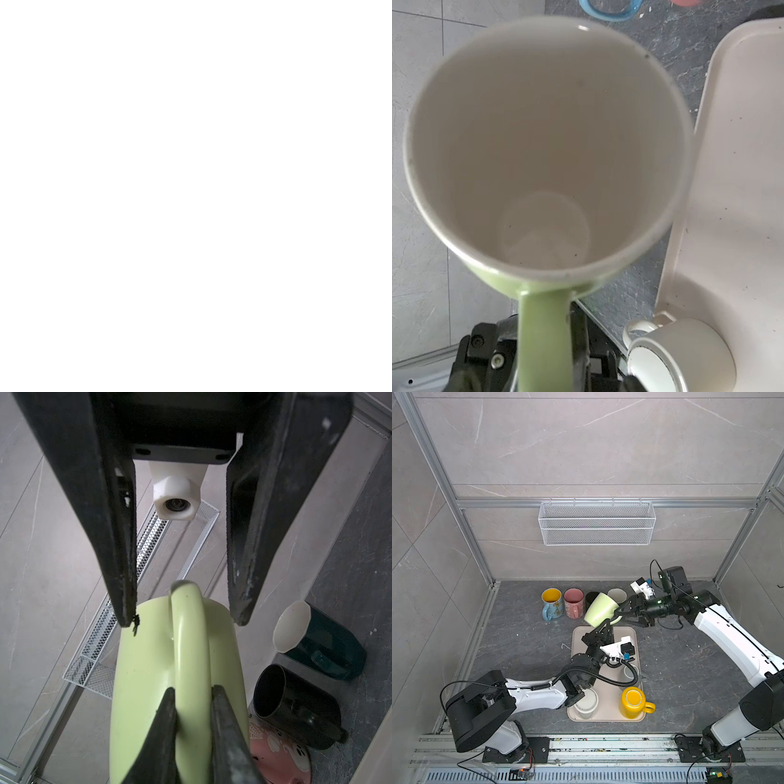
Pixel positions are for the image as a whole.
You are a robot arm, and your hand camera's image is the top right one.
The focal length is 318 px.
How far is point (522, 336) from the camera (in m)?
0.082
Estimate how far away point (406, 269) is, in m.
0.719
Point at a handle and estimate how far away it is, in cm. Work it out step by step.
Position in the image: (546, 365)
Edges: (516, 368), (572, 368)
Apparent size = 572 − 516 = 56 px
Actual size ≈ 1.4 cm
Depth = focal length × actual size / apparent size = 318 × 1.4 / 56 = 8.0 cm
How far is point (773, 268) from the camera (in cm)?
29.5
